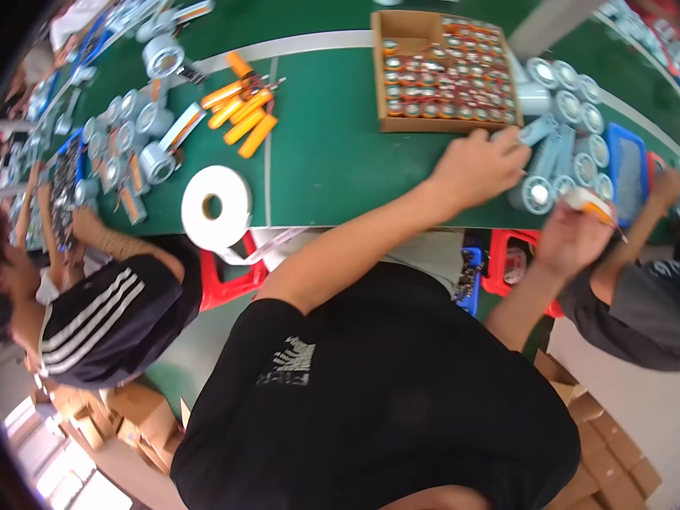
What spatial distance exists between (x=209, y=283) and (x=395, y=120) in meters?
0.778

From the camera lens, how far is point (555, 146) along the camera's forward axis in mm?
287

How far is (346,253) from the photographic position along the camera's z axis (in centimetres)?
30.0

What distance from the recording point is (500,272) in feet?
2.988

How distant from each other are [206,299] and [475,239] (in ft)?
3.743

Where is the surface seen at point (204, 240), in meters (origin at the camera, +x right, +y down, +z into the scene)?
(-0.233, -0.025, 0.405)

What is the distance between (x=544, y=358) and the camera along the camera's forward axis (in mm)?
1085

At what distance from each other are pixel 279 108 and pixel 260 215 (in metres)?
0.173

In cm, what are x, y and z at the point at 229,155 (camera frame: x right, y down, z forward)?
(-18.4, -16.0, 37.8)

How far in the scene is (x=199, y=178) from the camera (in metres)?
0.378

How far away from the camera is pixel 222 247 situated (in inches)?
16.03

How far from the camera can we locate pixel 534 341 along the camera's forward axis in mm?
1188

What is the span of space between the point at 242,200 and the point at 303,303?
0.194 m

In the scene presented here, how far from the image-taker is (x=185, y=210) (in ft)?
1.291

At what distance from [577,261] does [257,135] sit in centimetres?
46.7

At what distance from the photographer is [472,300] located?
3.560 feet

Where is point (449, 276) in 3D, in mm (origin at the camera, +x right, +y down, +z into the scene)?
(228, 46, 511)
